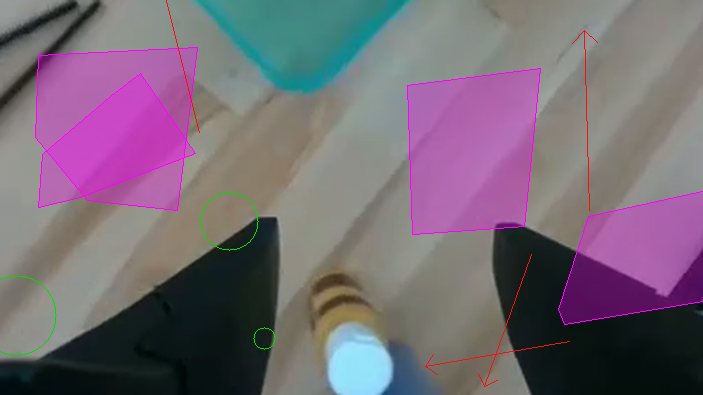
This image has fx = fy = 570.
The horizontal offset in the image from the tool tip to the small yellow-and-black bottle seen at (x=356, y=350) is 0.2 cm left.
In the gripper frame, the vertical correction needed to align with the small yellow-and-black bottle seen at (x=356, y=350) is 10.3 cm down.
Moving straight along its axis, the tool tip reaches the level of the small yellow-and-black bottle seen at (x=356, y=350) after 9.4 cm.
